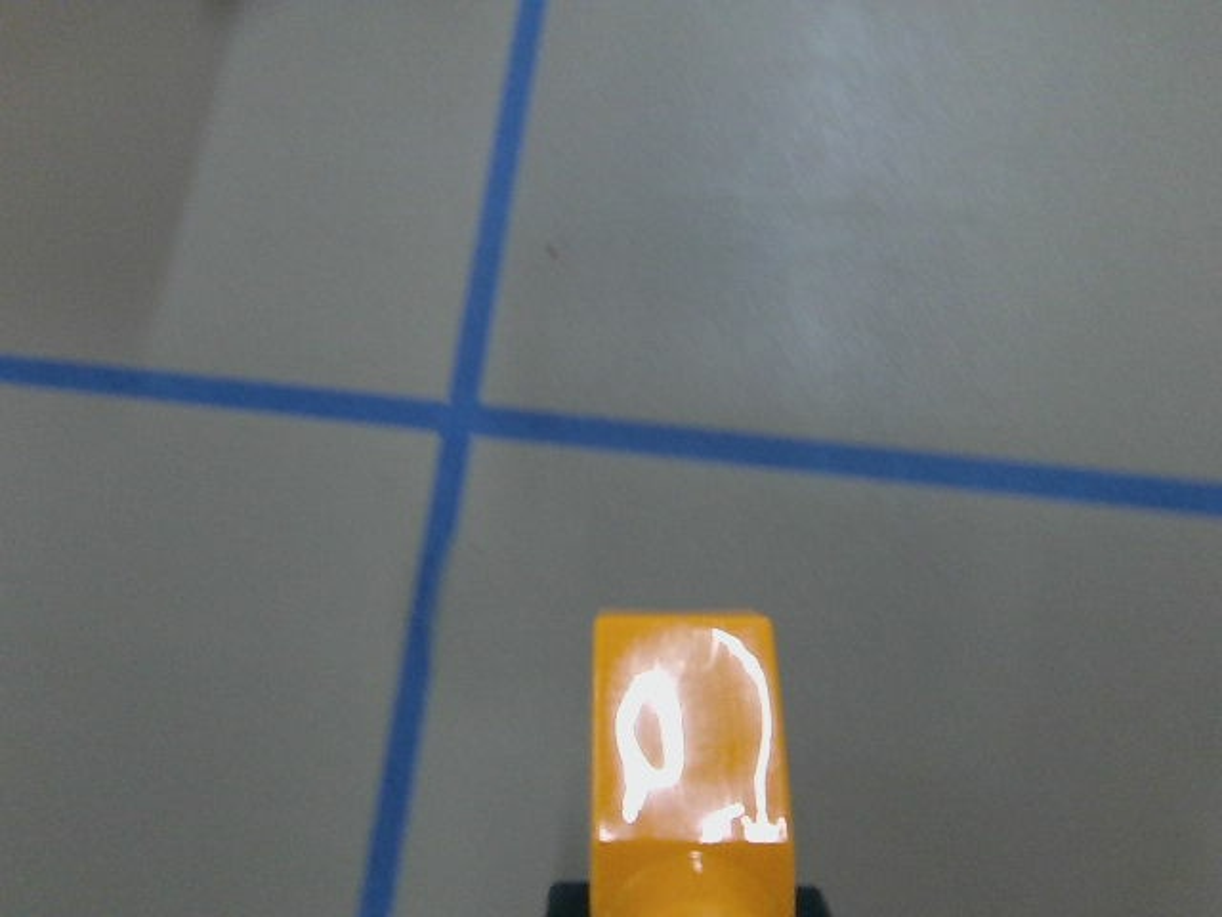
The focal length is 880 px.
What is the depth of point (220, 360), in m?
0.29
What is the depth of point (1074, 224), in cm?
27.3
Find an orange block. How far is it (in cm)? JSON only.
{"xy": [694, 816], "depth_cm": 13.0}
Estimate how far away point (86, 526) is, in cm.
27.8
